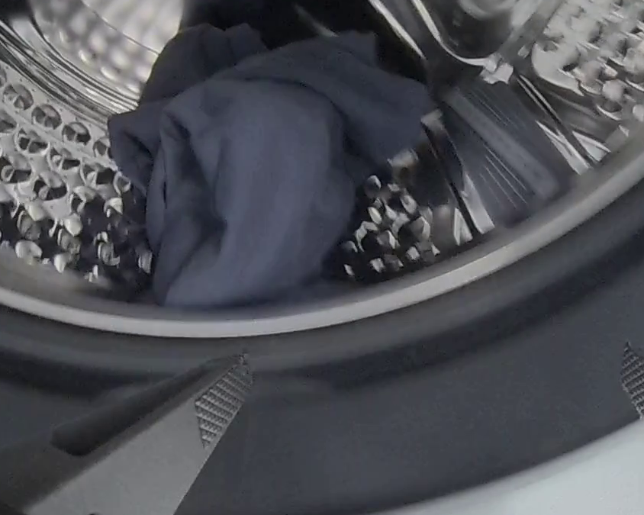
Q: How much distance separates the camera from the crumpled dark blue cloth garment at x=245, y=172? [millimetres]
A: 139 mm
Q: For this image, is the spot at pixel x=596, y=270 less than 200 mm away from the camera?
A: yes
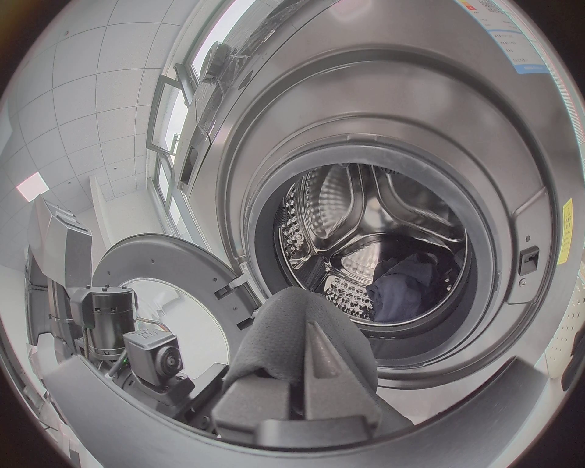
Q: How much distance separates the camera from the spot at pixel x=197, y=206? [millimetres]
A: 304 mm
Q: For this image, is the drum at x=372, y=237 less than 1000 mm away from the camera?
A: yes
